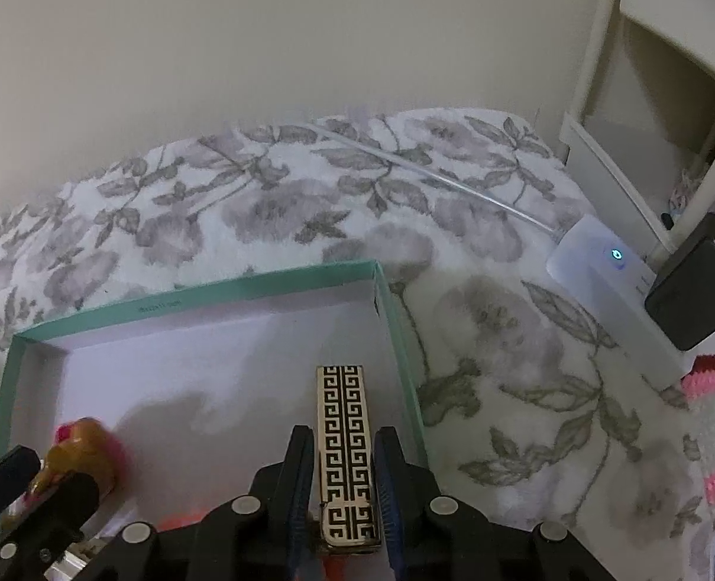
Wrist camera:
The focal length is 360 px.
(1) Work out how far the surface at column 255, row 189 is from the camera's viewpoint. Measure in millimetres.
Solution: 255 mm
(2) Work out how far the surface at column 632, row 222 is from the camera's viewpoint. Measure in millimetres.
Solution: 275 mm
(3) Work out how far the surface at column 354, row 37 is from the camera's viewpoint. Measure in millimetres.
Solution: 280 mm
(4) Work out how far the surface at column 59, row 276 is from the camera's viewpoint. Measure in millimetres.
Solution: 215 mm
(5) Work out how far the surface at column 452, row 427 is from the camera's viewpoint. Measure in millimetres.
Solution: 157 mm
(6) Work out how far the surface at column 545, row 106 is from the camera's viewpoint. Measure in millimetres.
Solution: 345 mm
